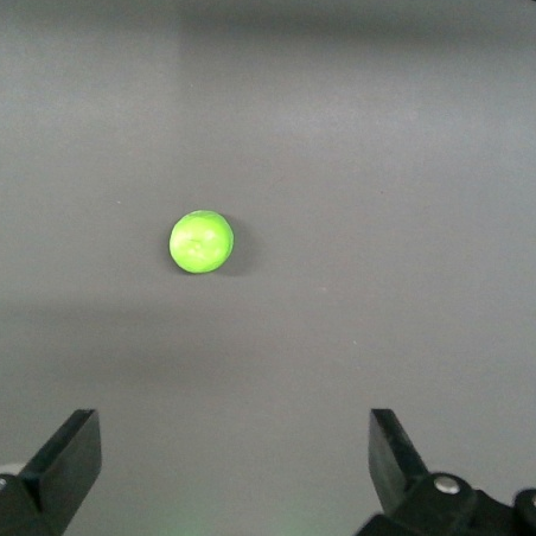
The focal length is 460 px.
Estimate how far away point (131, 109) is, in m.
0.573
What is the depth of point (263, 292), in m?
0.617
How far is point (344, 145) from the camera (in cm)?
58.0
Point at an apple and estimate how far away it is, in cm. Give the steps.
Position in the image: (201, 242)
Opposite edges: (168, 241), (234, 241)
Size in the image = 234 - 168 = 66 px
Real size ≈ 8.0 cm
Distance from the camera = focal length × real size / size in the image = 460 × 8.0 / 66 = 55.8 cm
